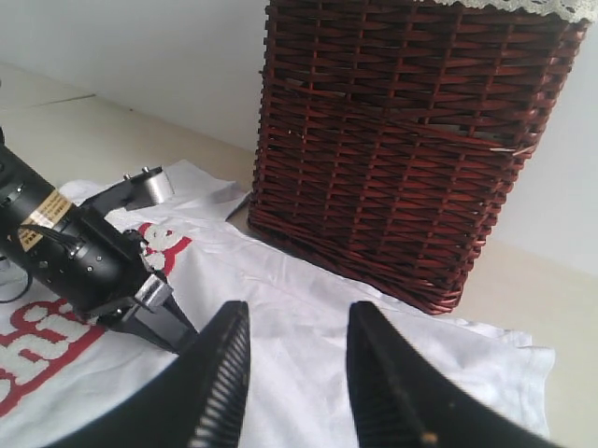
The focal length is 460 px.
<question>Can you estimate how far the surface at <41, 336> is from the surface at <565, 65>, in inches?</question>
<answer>Roughly 18.8 in.</answer>
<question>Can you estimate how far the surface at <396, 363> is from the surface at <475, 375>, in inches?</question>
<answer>Roughly 14.8 in.</answer>
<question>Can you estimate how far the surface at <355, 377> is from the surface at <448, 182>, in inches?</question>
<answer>Roughly 14.3 in.</answer>
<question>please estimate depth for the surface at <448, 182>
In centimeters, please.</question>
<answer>Roughly 43.9 cm.</answer>
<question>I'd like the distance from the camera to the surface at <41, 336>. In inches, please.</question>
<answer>Roughly 15.2 in.</answer>
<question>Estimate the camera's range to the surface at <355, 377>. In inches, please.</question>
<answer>Roughly 4.2 in.</answer>
